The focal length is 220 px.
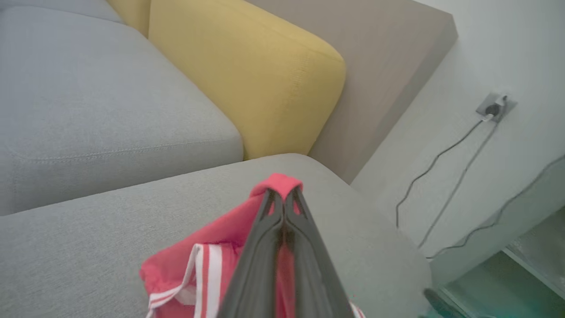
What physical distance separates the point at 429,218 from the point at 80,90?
1252 mm

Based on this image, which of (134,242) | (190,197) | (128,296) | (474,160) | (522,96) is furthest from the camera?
(474,160)

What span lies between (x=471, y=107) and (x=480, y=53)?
17.7cm

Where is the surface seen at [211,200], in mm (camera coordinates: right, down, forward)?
(-133, 59, 401)

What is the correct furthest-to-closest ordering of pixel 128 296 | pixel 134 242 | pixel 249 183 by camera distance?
1. pixel 249 183
2. pixel 134 242
3. pixel 128 296

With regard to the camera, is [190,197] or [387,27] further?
[387,27]

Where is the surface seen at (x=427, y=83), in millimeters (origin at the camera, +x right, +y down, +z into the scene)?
(549, -321, 799)

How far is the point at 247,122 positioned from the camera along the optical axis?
2.485 ft

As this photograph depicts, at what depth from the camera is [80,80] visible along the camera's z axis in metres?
0.552

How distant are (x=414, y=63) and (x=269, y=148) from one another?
55.2cm

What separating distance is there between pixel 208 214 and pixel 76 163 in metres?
0.304

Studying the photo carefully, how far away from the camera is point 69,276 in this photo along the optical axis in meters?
0.227

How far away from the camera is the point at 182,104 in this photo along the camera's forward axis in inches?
26.78

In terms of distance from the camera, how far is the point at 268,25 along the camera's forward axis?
27.57 inches

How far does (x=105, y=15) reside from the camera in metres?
1.194

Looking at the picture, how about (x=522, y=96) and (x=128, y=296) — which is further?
(x=522, y=96)

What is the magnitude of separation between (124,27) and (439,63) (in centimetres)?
145.6

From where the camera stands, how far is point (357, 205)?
1.993ft

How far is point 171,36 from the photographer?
1.026 meters

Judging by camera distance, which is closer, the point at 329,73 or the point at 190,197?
the point at 190,197

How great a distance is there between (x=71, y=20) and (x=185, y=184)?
1.081m

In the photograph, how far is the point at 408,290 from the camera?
43.9 centimetres

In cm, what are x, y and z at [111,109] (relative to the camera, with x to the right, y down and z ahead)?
(-42.2, -14.7, 52.0)
